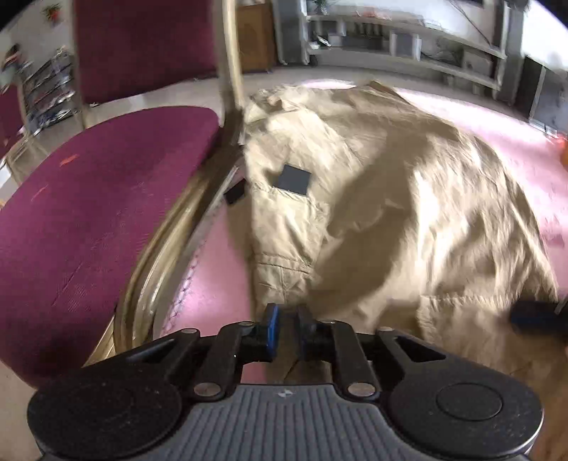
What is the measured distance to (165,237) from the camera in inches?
7.69

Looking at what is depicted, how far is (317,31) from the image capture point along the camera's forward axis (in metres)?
1.582

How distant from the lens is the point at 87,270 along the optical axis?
0.145m

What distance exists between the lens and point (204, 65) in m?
0.301

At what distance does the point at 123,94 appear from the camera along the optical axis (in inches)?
13.77

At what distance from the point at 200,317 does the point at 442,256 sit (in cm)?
17.3

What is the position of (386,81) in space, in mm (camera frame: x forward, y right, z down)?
(1533, 733, -1226)

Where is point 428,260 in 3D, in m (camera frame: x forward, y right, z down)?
(0.163, 0.098, 0.007)

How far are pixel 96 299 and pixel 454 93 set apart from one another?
92.33 inches

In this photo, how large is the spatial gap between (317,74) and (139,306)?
2057 mm

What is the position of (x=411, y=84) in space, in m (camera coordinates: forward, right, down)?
(1.516, 0.937, -1.230)

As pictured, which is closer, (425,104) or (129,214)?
(129,214)

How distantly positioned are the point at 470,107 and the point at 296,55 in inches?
76.68

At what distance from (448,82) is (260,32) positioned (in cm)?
158.7

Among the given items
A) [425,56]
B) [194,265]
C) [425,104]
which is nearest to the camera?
[194,265]

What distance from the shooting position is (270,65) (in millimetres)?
1743

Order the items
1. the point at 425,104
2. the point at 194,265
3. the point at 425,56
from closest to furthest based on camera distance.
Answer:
the point at 194,265
the point at 425,104
the point at 425,56

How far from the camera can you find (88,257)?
14.6cm

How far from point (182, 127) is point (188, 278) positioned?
178 mm

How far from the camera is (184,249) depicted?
199 millimetres

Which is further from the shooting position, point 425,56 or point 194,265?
point 425,56

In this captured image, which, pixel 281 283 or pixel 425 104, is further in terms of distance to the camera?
pixel 425 104

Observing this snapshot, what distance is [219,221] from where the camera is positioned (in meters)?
0.208
